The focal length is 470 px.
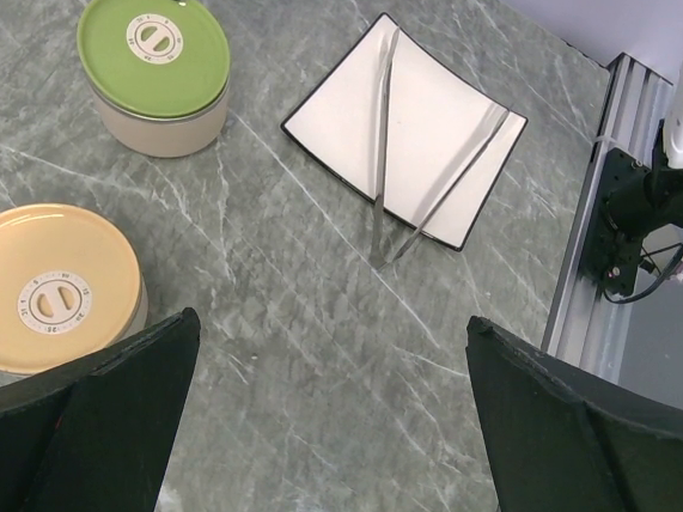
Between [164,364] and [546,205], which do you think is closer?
[164,364]

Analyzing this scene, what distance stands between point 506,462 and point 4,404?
0.340 ft

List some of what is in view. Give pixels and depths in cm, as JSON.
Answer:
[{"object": "white square plate", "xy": [340, 111], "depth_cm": 49.0}, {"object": "metal rail", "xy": [569, 314], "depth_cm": 50.1}, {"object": "green-lidded lunch box", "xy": [154, 52], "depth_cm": 38.9}]

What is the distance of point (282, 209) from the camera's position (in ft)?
1.479

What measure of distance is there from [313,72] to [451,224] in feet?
0.739

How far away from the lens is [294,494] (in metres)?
0.367

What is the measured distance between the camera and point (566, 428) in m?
0.079

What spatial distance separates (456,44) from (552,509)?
24.16 inches

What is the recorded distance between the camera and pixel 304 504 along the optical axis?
36.6cm

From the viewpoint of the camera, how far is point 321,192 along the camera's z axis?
0.469 metres

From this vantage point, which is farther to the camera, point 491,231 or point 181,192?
point 491,231

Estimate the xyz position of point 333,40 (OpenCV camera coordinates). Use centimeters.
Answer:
(-1.0, -24.8, 54.3)

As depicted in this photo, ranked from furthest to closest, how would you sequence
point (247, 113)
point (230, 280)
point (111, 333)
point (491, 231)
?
point (491, 231)
point (247, 113)
point (230, 280)
point (111, 333)

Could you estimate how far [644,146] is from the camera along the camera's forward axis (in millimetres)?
634

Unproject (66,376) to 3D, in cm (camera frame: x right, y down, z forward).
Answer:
(-5.5, 2.4, 9.3)

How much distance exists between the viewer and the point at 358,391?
1.343 feet

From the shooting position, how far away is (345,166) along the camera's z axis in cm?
46.7

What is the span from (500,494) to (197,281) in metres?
0.336
